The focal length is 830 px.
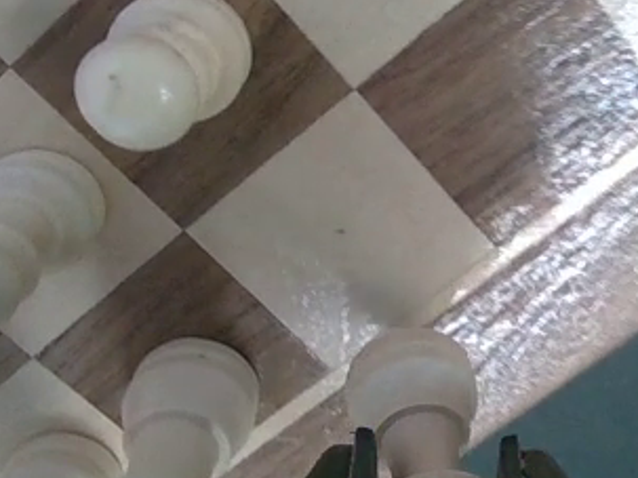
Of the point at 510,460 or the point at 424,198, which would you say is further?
the point at 424,198

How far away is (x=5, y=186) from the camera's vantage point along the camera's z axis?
105 mm

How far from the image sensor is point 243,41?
0.10 metres

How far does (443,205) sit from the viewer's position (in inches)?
4.38

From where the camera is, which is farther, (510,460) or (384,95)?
(384,95)

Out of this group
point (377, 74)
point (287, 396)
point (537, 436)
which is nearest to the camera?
point (377, 74)

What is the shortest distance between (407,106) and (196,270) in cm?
3.7

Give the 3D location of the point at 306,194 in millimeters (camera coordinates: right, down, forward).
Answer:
(-1, -6, 112)

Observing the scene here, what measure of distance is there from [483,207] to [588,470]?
0.07 meters

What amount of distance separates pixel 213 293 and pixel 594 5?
6.4cm

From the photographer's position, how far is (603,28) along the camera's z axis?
9.9 centimetres

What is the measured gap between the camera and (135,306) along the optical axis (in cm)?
12.1

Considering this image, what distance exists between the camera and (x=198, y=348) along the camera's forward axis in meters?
0.12

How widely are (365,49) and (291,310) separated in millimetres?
39

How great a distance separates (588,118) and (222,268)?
0.176 ft

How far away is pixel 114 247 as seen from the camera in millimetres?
117

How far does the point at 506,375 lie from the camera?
0.402 feet

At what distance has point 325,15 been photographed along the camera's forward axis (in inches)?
3.98

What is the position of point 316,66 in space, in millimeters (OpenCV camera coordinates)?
(0, -22, 104)

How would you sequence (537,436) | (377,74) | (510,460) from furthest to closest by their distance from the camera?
(537,436) → (377,74) → (510,460)

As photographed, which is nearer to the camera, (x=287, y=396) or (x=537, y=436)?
(x=287, y=396)

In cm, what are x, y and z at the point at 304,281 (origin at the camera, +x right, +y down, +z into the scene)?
(-0.2, 0.6, 11.7)

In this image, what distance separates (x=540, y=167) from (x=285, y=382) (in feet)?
0.16
